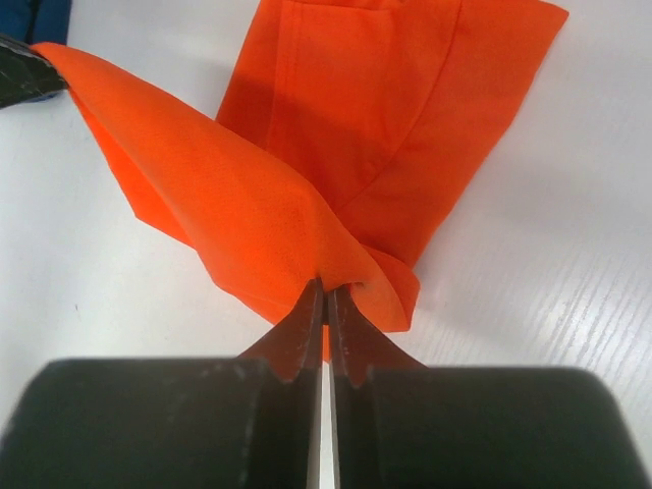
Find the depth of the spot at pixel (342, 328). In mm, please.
It's 98 mm away.

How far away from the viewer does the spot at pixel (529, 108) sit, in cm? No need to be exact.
I'd say 22 cm.

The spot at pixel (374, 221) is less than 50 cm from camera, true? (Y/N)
Y.

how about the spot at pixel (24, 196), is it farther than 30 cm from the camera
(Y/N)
Y.

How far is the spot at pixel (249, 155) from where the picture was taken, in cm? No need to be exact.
It's roughly 16 cm from the lens.

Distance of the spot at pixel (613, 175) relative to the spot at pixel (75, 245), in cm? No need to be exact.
Around 47 cm, point to point.

